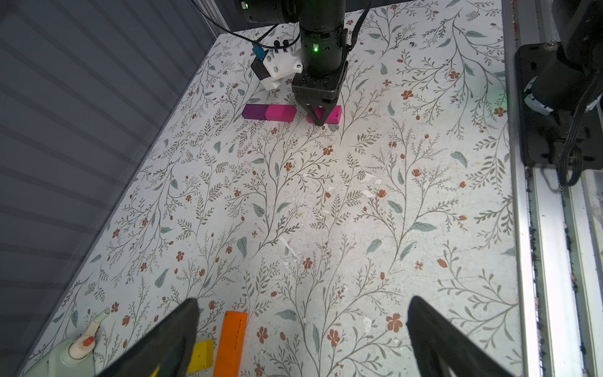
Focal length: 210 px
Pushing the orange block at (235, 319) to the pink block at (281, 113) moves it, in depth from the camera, farther
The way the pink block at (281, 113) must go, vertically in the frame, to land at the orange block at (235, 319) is down.
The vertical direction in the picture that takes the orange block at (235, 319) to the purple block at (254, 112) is up.
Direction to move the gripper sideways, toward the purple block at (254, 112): left.
